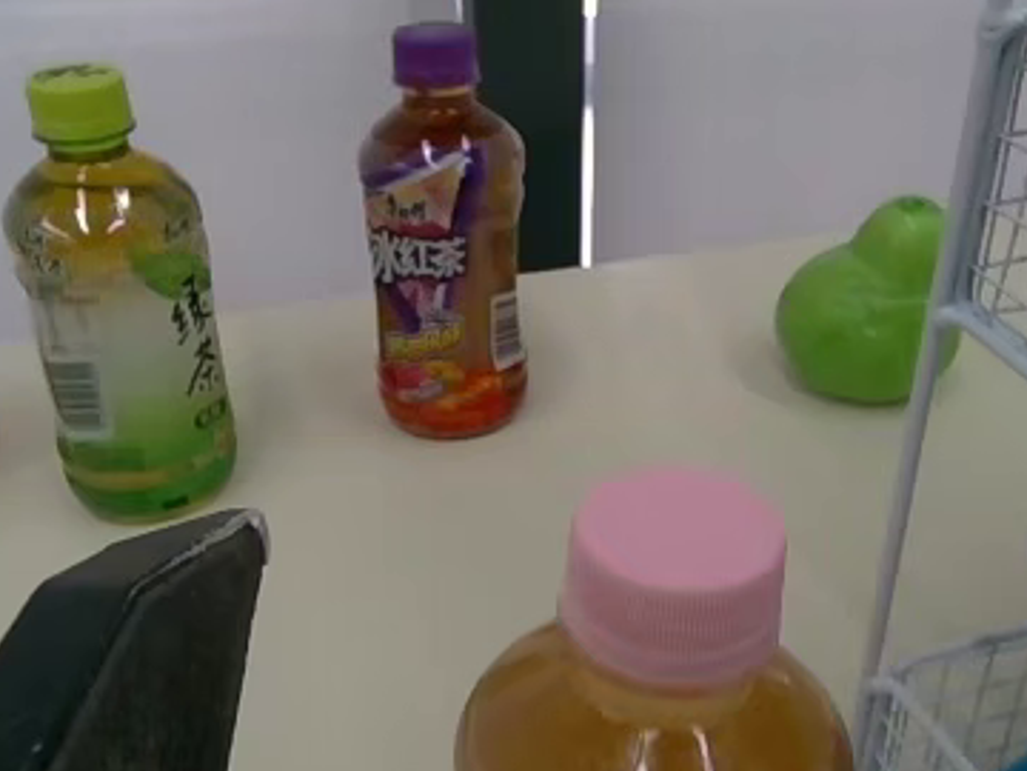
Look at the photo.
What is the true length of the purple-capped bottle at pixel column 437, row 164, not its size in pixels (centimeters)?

~15.8 cm.

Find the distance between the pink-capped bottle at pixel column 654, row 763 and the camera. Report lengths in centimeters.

~15.5 cm.

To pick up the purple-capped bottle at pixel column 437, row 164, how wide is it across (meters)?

~0.056 m.

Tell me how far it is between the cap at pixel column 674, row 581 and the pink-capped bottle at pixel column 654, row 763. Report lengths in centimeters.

~2.9 cm.

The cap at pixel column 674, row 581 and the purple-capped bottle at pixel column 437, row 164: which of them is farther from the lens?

The purple-capped bottle.

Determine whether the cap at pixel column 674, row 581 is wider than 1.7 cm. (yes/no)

Yes.

